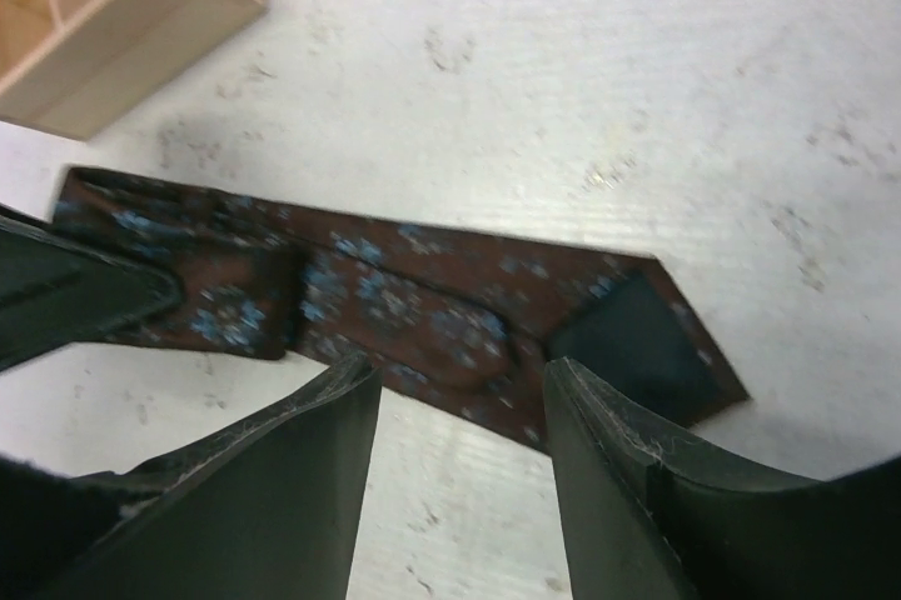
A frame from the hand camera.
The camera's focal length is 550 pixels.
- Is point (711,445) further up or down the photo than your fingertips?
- Point (711,445) is further down in the photo.
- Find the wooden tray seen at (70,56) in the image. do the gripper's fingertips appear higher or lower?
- The gripper's fingertips are lower in the image.
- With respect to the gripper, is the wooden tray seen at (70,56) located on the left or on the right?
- From what I can see, left.
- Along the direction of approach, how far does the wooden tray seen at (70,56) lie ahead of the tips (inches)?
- Around 7.1in forward.
